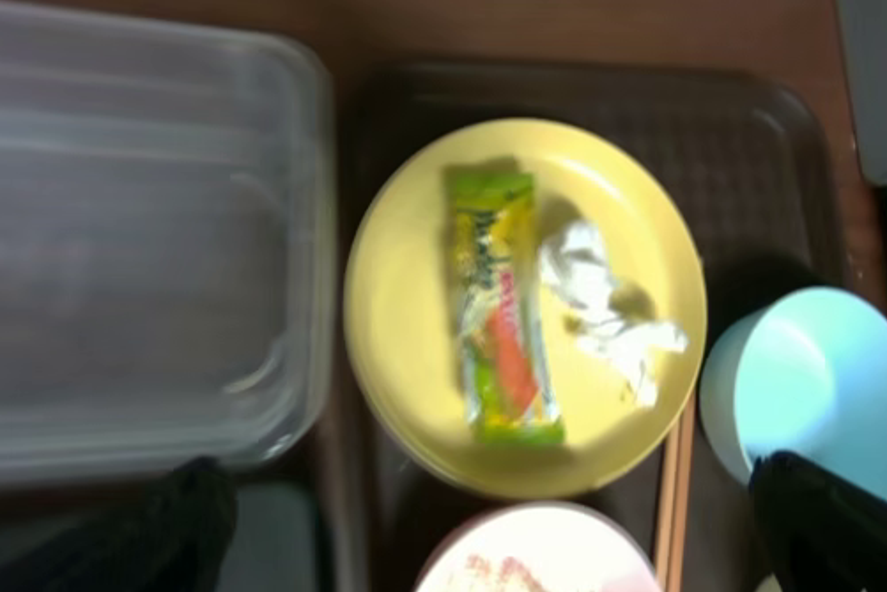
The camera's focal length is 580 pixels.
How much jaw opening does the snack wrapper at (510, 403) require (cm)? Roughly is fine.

4 cm.

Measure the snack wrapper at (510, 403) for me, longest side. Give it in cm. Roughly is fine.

14 cm.

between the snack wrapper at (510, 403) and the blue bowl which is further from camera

The blue bowl.

